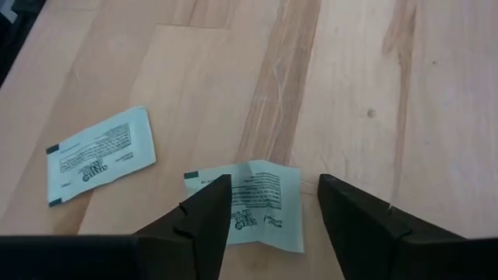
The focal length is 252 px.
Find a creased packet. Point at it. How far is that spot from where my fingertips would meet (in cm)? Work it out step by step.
Where the fingertips would meet: at (274, 184), depth ≈ 10.9 cm
Creased packet: at (261, 200), depth ≈ 11.2 cm
Ahead = object depth - fingertip depth = 11.2 - 10.9 = 0.3 cm
Right of the fingertips ≈ -0.6 cm
Down from the fingertips ≈ 0.8 cm
Total distance = √(ahead² + right² + down²) = √(0.3² + (-0.6)² + 0.8²) = 1.0 cm
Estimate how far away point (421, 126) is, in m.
0.111
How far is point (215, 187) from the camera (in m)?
0.089
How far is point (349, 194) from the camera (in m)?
0.083
